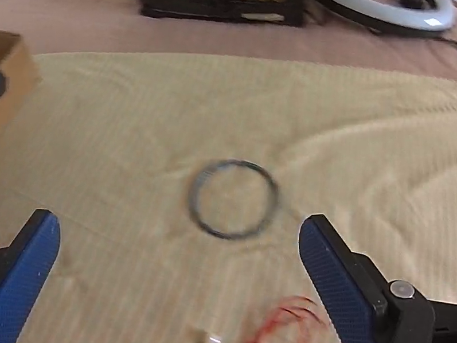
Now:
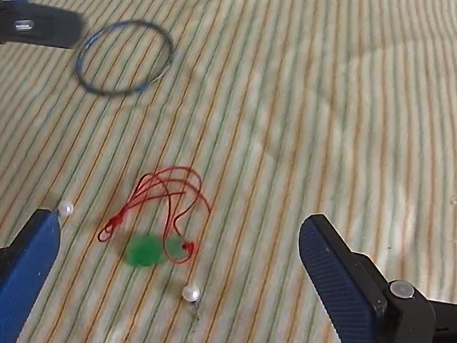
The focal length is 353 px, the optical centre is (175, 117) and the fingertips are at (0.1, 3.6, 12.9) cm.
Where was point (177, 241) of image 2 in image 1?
out of view
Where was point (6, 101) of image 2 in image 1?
[125, 240]
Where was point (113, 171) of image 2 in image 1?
[246, 305]
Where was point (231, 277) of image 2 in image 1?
out of view
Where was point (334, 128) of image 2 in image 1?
[404, 251]
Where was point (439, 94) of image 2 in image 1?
out of view
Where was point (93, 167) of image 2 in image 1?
[227, 303]
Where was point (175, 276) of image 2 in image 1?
out of view
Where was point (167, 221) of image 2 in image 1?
[294, 340]
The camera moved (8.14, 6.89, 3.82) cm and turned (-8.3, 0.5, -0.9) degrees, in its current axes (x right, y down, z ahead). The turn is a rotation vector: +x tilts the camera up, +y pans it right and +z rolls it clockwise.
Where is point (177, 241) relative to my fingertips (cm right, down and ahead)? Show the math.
Match in image 1: out of view, so can't triangulate
Depth ~ 17.2 cm
Right of the camera ~ 0.1 cm
Down from the camera ~ 6.3 cm
From the fingertips = (right, down, depth) - fingertips = (0.1, 6.3, 17.2) - (0.1, 3.6, 12.9) = (0.0, 2.7, 4.3) cm
Between the fingers? no
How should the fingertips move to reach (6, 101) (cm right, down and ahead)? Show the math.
Match in image 1: (125, 240)
Lens distortion: too large to triangulate
Depth ~ 23.7 cm
Right of the camera ~ -12.4 cm
Down from the camera ~ -1.2 cm
From the fingertips = (right, down, depth) - fingertips = (-12.4, -1.2, 23.7) - (0.1, 3.6, 12.9) = (-12.5, -4.8, 10.8) cm
Between the fingers? no
